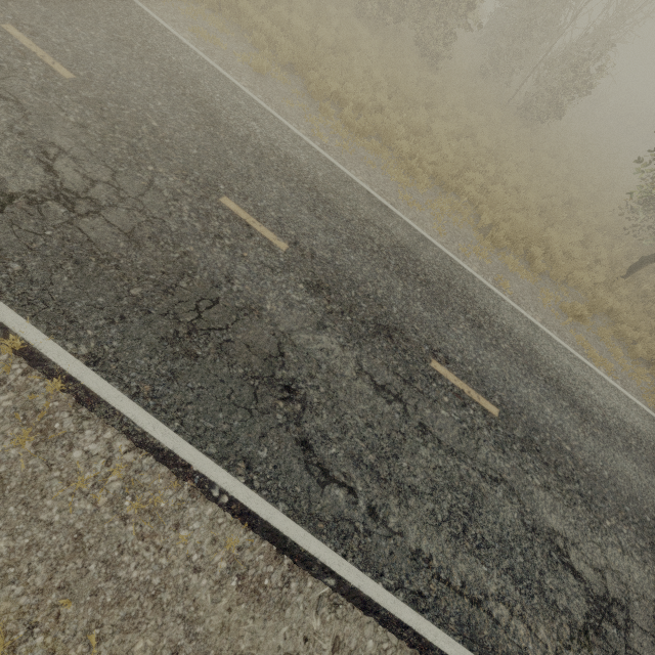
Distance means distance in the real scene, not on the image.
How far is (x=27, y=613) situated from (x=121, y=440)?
160cm

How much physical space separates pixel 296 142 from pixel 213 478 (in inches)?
299

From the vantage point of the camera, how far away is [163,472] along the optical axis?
3926 millimetres

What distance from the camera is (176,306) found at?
4773mm

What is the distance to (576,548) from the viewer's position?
5.56 meters

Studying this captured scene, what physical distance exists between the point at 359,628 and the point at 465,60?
25.7 meters

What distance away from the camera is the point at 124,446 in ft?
12.8

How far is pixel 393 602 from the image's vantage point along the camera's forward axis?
4152mm

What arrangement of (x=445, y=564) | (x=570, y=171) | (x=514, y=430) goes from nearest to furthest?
(x=445, y=564), (x=514, y=430), (x=570, y=171)

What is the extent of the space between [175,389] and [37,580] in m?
2.14

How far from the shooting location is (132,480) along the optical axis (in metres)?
3.73

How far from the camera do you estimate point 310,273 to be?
19.9ft

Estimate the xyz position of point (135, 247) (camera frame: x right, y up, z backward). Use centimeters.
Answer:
(-290, 121, -494)

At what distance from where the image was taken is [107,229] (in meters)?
4.90

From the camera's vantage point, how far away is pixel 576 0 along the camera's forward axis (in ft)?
45.0

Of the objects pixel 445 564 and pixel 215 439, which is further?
pixel 445 564

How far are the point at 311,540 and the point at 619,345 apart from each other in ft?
36.2

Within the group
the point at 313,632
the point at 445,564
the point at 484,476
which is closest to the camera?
the point at 313,632

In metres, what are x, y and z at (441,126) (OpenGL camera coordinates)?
(4.47, 7.87, -12.82)

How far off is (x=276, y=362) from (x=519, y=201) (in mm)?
11873

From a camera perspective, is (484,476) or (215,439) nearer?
(215,439)

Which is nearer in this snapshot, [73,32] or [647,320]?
[73,32]

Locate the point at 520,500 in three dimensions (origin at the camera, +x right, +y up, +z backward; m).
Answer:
(3.27, -2.94, -5.55)
